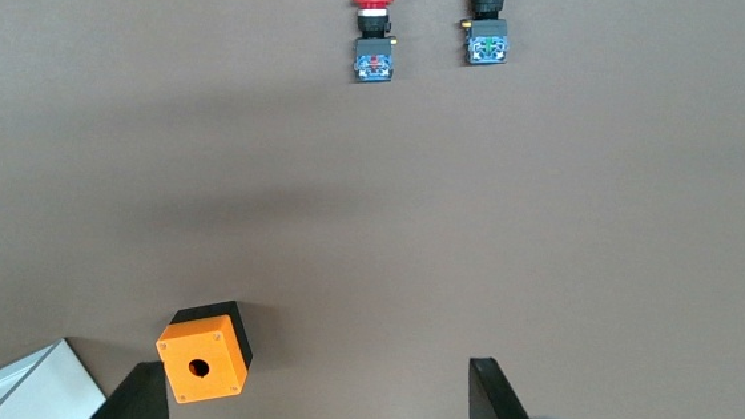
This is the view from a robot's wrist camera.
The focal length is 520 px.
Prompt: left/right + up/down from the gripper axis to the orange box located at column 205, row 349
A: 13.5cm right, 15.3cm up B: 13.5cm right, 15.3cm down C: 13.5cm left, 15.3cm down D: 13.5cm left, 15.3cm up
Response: C

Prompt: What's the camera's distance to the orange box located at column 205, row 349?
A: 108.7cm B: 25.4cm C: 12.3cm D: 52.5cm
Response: D

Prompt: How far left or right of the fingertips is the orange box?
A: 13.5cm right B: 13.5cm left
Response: B

